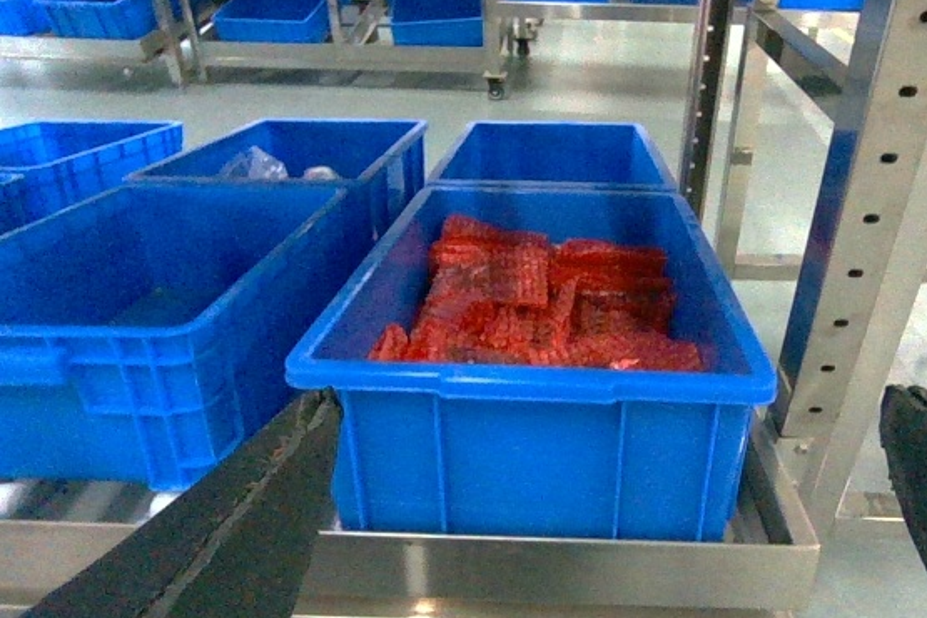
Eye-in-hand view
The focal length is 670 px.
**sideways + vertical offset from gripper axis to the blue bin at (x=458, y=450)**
7.8 centimetres to the left and 30.1 centimetres down

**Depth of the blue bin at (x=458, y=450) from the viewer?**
50.2 centimetres

